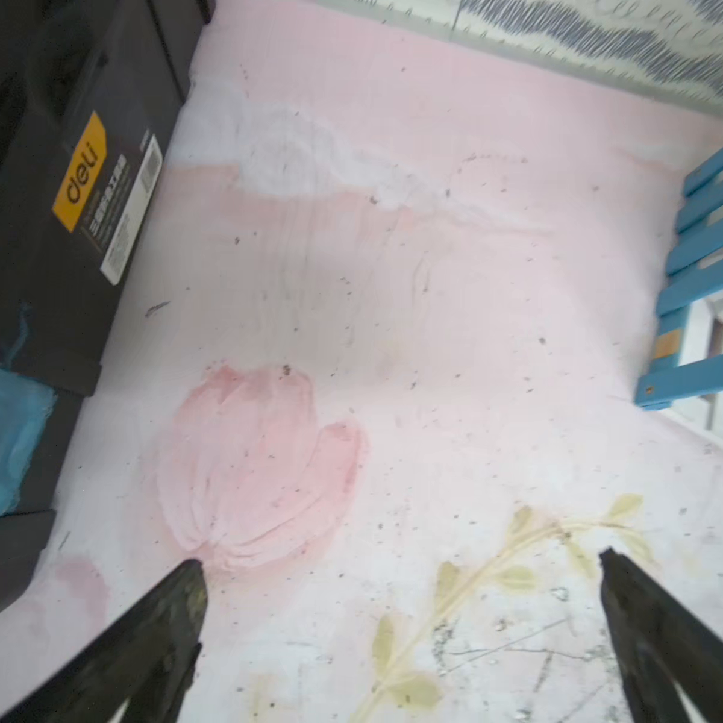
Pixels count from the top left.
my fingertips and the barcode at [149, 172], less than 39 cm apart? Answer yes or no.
Yes
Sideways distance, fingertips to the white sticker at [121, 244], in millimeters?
For the white sticker at [121, 244]: 152 mm left.
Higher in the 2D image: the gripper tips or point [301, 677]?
In the 2D image, the gripper tips appear higher than point [301, 677].
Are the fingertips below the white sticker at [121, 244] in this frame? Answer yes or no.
Yes.
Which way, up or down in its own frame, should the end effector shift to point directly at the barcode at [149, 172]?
The gripper should go up.
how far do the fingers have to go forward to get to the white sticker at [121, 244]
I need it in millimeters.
About 156 mm, forward only.
